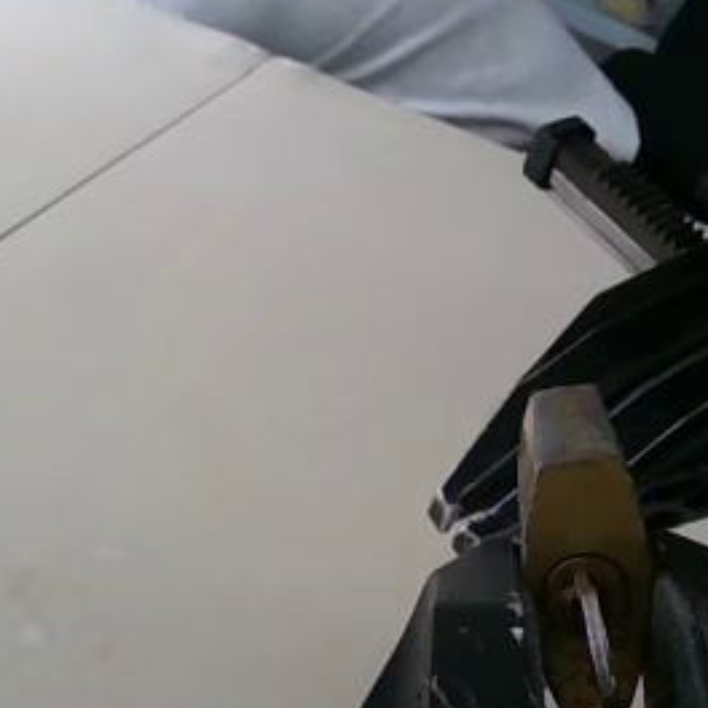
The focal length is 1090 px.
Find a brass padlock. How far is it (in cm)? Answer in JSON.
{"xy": [583, 545], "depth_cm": 9.3}
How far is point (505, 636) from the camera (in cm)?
7.8
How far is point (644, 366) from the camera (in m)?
0.152
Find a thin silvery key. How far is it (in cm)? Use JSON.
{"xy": [599, 647], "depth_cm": 8.9}
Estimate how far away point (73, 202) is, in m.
0.427
